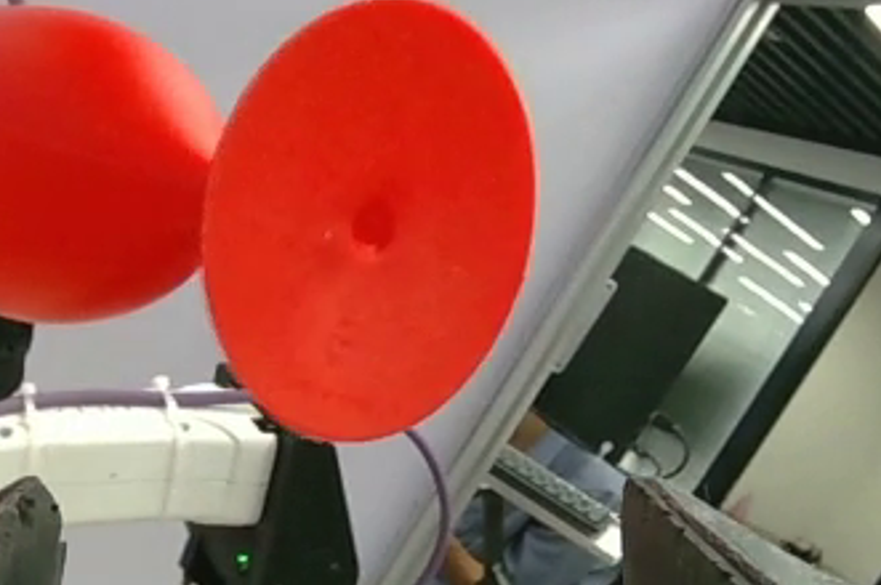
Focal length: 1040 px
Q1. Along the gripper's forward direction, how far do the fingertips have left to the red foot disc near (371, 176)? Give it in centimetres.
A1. 5.0

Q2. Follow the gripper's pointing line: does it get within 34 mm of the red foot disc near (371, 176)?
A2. yes

